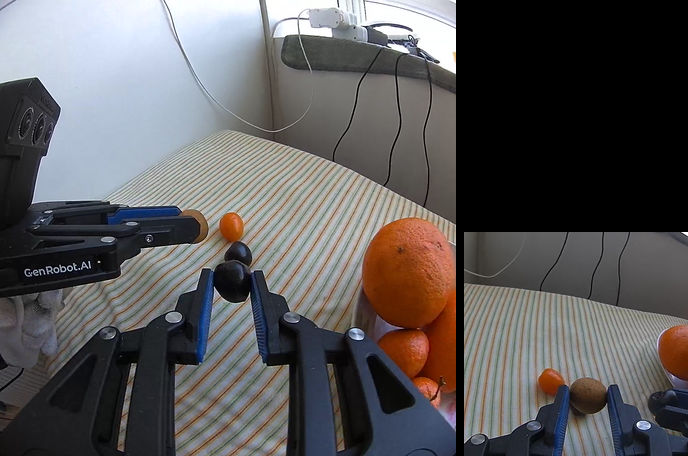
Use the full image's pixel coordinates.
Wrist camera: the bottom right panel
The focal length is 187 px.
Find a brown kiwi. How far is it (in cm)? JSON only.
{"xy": [587, 395], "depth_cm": 11.9}
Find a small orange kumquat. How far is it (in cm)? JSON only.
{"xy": [550, 381], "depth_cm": 18.1}
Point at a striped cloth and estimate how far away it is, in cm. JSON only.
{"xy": [471, 353], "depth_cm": 18.7}
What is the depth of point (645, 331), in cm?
32.4
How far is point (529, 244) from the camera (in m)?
0.38
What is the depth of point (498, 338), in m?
0.22
